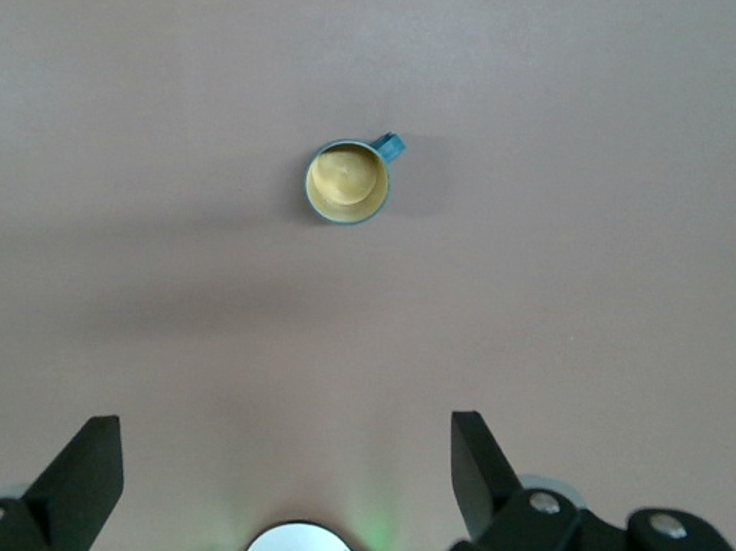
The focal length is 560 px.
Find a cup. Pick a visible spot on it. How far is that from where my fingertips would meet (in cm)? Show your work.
Where the fingertips would meet: at (287, 423), depth ≈ 16.4 cm
Cup: at (347, 181), depth ≈ 61.7 cm
Forward = object depth - fingertip depth = 61.7 - 16.4 = 45.3 cm
Right of the fingertips ≈ 3.6 cm
Down from the fingertips ≈ -10.1 cm
Straight-line distance = sqrt(forward^2 + right^2 + down^2) = sqrt(45.3^2 + 3.6^2 + (-10.1)^2) = 46.6 cm
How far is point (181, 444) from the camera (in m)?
0.686
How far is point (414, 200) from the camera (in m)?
0.623
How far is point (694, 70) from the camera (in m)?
0.589
